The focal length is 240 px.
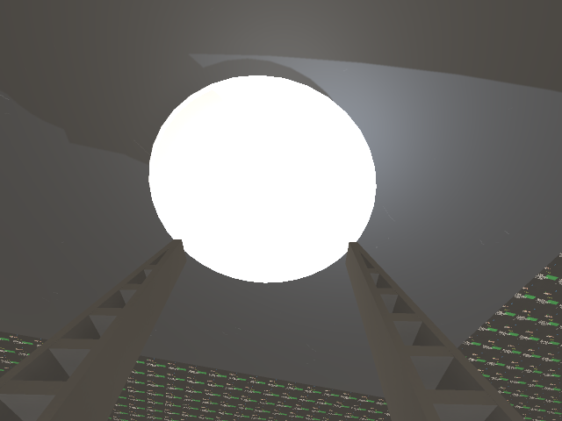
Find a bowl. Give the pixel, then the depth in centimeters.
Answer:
[262, 179], 22.6 centimeters

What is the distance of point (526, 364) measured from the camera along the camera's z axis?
189.1cm

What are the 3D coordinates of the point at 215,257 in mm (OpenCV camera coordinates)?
(-65, 47, 240)

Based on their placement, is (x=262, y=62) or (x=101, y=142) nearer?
(x=262, y=62)

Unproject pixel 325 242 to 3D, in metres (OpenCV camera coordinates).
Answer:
(0.043, 0.031, 0.236)

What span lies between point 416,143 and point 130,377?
2.87m

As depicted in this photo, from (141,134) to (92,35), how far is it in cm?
7.3

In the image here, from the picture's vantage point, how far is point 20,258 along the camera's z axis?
28.8 cm

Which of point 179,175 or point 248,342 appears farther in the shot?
point 248,342

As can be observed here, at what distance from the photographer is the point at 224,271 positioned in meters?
0.24

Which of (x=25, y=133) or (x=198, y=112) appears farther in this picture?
(x=25, y=133)

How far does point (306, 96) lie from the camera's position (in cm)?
16.3

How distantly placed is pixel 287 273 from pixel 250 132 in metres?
0.14

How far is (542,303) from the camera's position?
1.56 meters

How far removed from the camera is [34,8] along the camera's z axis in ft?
0.56

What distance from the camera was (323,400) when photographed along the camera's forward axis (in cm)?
225.5

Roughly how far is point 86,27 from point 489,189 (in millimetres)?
362

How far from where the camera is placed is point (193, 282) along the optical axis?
301mm
